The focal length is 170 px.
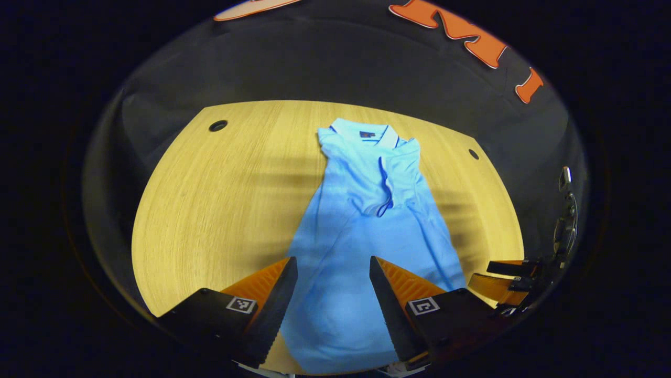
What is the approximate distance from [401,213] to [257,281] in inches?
9.74

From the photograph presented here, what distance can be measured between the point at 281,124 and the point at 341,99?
0.683 feet

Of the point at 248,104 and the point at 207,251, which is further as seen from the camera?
the point at 248,104

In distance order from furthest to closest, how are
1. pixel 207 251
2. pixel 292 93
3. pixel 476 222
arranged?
pixel 292 93
pixel 476 222
pixel 207 251

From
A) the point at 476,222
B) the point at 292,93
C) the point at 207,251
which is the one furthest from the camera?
the point at 292,93

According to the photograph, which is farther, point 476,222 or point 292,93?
point 292,93

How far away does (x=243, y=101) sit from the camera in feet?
1.336

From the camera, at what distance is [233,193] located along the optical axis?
0.256 m

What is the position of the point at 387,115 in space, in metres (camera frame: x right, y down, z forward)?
(0.168, -0.287, 0.477)

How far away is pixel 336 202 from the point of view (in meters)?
0.267

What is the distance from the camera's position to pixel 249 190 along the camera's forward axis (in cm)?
26.5

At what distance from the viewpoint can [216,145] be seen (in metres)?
0.312

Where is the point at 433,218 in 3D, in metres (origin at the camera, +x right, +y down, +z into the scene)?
(0.181, 0.055, 0.270)

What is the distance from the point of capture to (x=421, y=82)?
34.3 cm

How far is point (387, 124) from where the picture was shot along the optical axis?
44.7 centimetres

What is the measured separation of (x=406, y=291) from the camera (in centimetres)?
8.3

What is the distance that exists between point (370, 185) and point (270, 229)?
0.617 ft

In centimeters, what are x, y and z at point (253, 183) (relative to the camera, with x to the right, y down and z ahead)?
(-14.7, -1.9, 27.3)

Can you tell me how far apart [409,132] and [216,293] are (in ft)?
1.825

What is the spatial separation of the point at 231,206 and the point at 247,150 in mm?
150

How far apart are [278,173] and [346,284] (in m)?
0.238

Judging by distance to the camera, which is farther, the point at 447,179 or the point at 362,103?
the point at 362,103

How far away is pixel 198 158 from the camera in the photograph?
0.929ft
